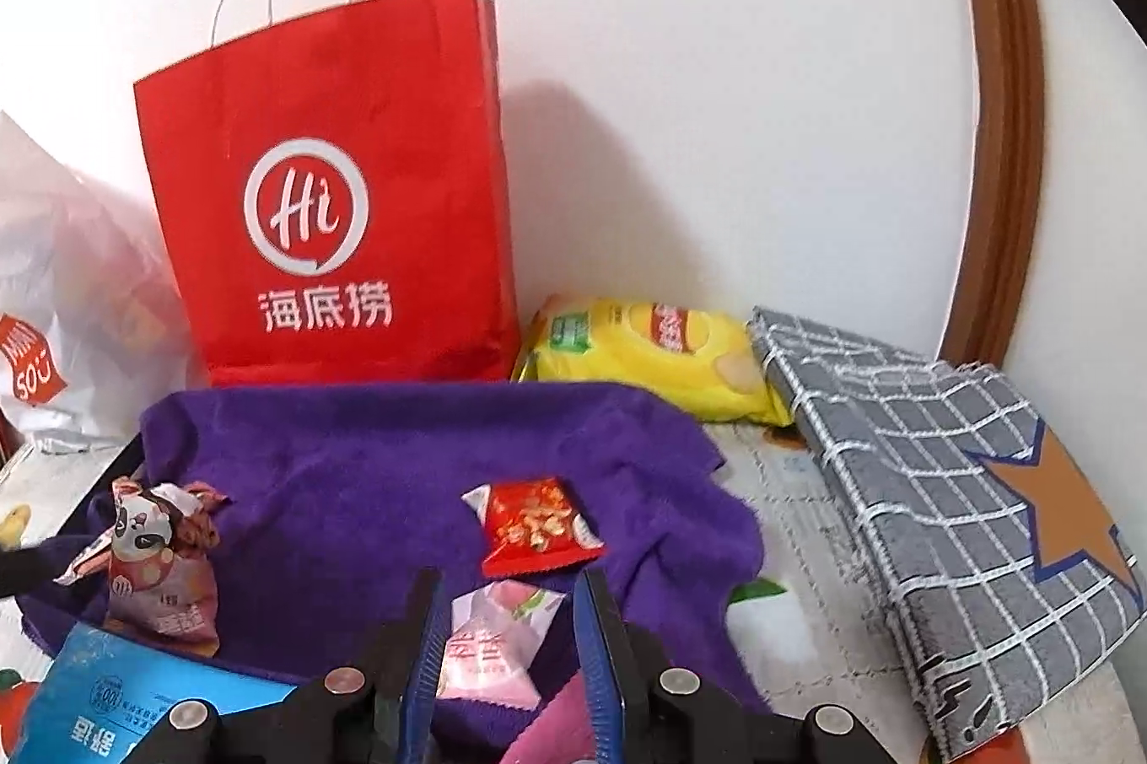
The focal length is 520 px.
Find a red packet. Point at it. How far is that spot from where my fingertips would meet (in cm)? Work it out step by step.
Where the fingertips would meet: at (515, 594), depth: about 12.9 cm
Red packet: at (534, 527), depth: about 23.8 cm
Ahead = object depth - fingertip depth = 23.8 - 12.9 = 10.9 cm
Right of the fingertips: about 0.9 cm
Down from the fingertips: about -0.1 cm
Total distance = sqrt(ahead^2 + right^2 + down^2) = sqrt(10.9^2 + 0.9^2 + (-0.1)^2) = 10.9 cm
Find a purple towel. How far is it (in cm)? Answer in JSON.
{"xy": [374, 467], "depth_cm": 30.5}
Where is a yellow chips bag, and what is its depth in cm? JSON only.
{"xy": [651, 350], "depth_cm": 33.1}
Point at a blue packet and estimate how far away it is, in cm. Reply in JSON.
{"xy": [105, 712], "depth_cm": 11.7}
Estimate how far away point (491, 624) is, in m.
0.180
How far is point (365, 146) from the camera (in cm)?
23.4
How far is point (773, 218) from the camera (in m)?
0.357
